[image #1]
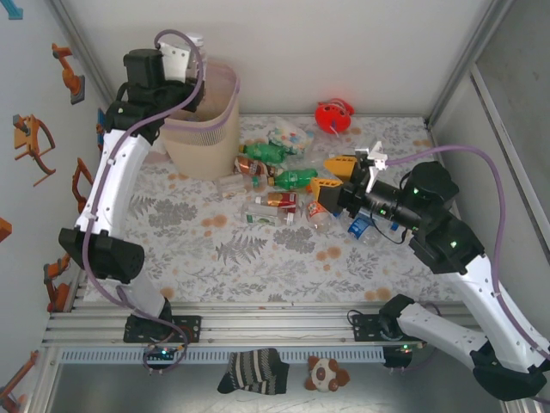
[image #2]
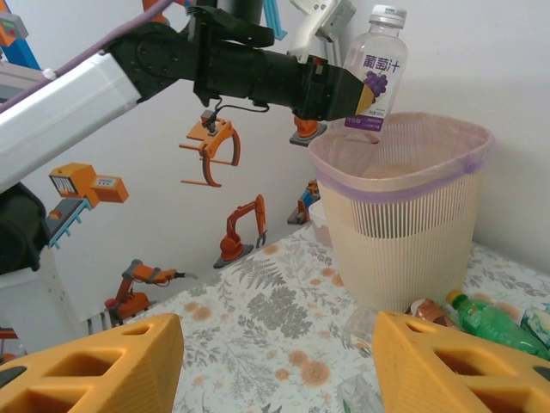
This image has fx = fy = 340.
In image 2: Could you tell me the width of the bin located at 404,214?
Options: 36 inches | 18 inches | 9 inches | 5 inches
9 inches
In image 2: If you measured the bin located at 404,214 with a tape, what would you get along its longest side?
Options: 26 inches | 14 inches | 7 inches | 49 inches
14 inches
